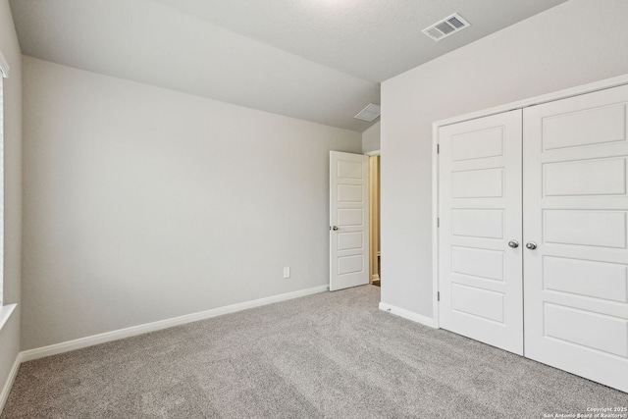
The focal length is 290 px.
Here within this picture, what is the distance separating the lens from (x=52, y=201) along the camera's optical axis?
248 cm

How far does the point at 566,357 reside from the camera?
2135mm

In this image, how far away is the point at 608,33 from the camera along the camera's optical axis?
6.51 feet

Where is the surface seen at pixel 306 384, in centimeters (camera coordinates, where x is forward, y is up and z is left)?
(203, -124, 5)

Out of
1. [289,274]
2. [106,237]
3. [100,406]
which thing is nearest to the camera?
[100,406]

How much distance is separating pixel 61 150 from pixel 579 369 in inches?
176

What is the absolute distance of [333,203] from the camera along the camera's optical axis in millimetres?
4270

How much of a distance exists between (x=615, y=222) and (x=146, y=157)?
3.92 m

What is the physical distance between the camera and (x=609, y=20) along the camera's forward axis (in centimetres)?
198

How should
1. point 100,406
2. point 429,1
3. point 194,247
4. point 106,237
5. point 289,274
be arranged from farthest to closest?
point 289,274 > point 194,247 > point 106,237 > point 429,1 > point 100,406

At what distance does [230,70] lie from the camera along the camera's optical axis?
9.67 ft

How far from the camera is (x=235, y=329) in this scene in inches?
117

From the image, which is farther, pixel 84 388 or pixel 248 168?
pixel 248 168

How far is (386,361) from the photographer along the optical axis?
2.31m

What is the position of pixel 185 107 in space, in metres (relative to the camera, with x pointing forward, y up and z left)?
(3.15, 1.12, 1.41)

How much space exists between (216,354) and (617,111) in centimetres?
349

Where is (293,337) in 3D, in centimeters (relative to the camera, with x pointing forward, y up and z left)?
(279, -124, 20)

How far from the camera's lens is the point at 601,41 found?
79.4 inches

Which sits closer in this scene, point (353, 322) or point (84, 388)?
point (84, 388)

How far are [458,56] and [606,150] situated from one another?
148 centimetres

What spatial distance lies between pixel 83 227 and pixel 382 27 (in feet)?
10.5

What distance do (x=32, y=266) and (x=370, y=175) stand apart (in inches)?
165

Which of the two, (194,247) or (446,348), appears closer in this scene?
(446,348)
